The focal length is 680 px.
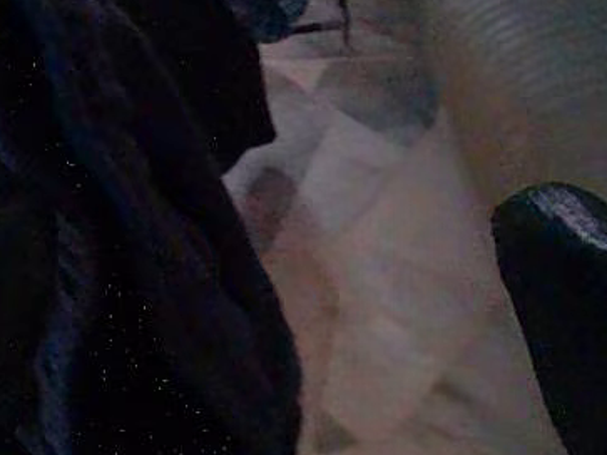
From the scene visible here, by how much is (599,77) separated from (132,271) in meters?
0.51

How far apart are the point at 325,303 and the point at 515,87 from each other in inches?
17.80

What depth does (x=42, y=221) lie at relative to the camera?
0.09m

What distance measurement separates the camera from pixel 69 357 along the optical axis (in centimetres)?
9.8

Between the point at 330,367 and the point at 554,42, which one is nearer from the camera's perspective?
the point at 554,42

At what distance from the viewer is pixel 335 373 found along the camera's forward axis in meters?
0.88

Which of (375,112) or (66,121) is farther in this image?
(375,112)

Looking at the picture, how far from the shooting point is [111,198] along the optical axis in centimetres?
9.3

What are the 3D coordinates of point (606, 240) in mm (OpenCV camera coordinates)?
(34, 1, 79)

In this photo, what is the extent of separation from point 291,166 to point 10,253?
1.00 meters

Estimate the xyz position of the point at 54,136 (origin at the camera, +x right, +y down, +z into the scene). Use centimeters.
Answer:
(-3.5, -1.3, 9.0)

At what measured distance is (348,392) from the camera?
86.1cm

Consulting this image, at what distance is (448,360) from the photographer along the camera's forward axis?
87.4 centimetres

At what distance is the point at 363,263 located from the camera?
95.5 cm

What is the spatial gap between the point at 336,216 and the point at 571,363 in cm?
92.0

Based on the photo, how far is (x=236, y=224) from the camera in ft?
0.44

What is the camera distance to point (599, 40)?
545 millimetres

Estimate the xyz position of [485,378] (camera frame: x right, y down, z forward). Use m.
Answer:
(0.217, 0.180, 0.857)

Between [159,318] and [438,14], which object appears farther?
[438,14]

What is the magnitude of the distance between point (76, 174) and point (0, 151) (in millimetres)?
12

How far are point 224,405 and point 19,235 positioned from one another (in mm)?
42

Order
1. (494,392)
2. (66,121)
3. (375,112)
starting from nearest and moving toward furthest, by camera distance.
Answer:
1. (66,121)
2. (494,392)
3. (375,112)

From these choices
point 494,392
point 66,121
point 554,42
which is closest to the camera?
point 66,121
